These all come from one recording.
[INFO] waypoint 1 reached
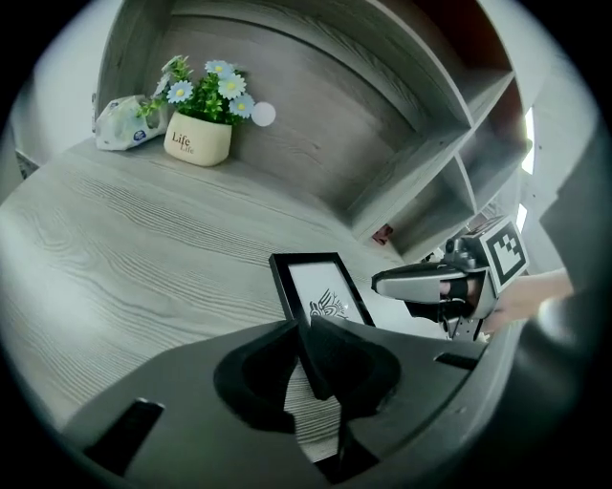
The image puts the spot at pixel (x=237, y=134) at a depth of 25.3 cm.
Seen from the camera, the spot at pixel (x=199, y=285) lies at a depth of 11.1 cm.
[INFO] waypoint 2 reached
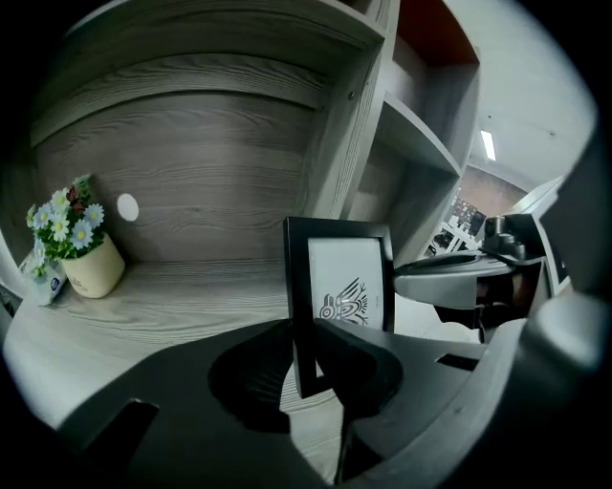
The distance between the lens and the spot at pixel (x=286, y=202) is 24.8 cm.
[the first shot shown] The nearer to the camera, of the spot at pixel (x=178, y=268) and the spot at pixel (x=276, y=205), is the spot at pixel (x=178, y=268).
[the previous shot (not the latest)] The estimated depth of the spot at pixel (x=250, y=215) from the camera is 20.0 cm.
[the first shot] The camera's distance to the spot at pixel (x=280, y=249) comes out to 19.2 cm.
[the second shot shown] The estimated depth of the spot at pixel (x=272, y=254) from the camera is 29.9 cm.
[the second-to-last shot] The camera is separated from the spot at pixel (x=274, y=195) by 27.0 cm.
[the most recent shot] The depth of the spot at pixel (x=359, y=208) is 31.4 cm.
